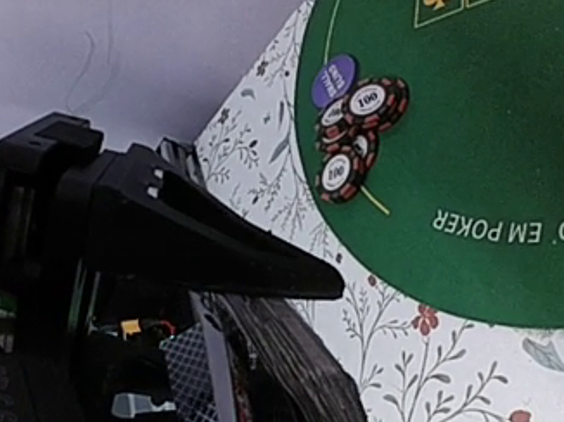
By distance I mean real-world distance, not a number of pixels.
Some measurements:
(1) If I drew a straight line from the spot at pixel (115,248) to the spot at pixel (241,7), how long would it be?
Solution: Approximately 51.7 cm
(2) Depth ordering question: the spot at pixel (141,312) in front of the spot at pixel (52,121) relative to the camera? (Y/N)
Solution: N
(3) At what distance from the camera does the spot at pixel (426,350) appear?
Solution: Approximately 30.7 cm
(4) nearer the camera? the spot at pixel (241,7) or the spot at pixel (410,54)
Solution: The spot at pixel (410,54)
